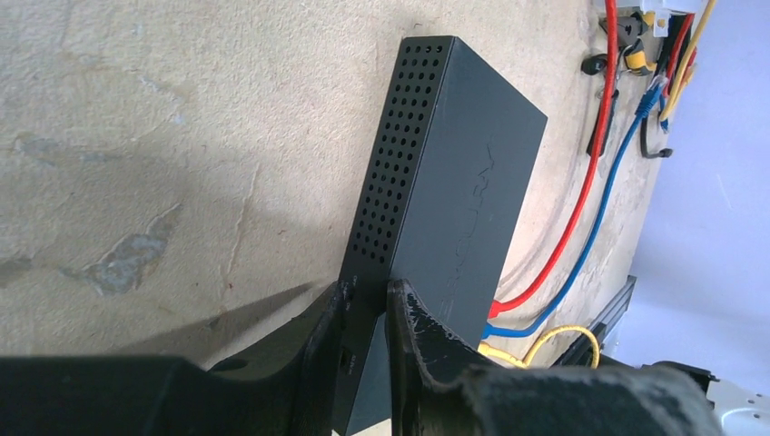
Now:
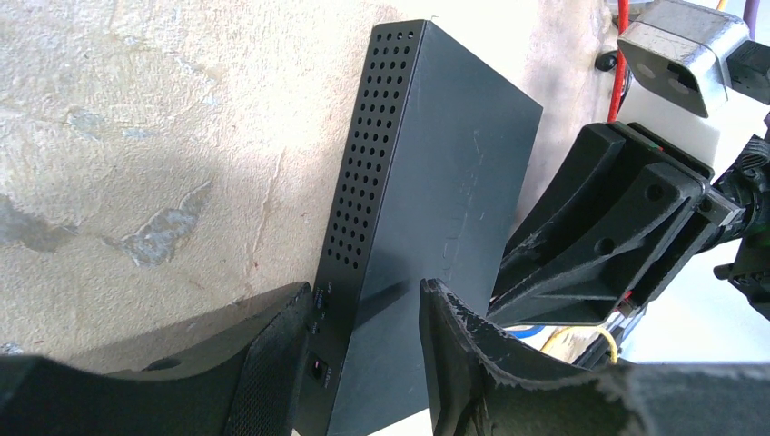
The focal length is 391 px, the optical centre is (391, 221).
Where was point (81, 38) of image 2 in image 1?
[29, 58]
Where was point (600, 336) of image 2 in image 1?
[582, 334]
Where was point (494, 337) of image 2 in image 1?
on the gripper
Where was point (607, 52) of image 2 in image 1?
[593, 55]
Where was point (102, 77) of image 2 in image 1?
[54, 99]
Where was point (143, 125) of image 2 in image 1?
[102, 149]
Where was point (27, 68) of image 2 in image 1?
out of view
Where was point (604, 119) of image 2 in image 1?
[591, 121]
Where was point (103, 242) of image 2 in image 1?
[61, 273]
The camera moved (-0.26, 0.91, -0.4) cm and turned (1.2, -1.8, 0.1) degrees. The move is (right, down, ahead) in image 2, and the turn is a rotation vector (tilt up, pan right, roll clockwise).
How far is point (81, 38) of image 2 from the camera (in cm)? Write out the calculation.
Match in image 1: (29, 58)
Lens distortion: small
Corrected for the turn = (29, 58) rotated by (-1.2, 1.8, -0.1) degrees = (54, 72)
Parallax in y = 72 - 38 = 34 px
Pixels from centre = 72 - 221 = -149 px
Depth = (focal length * move down - pixels from centre * move ahead) / parallax = (391 * 0.91 - (-149) * (-0.4)) / 34 = (355.81 - 59.6) / 34 = 296.21 / 34 = 8.7 cm
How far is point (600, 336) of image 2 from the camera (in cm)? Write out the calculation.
Match in image 1: (582, 334)
Lens distortion: small
Corrected for the turn = (582, 334) rotated by (-1.2, 1.8, -0.1) degrees = (599, 344)
Parallax in y = 344 - 336 = 8 px, too small to triangulate
Estimated depth: about 54.8 cm
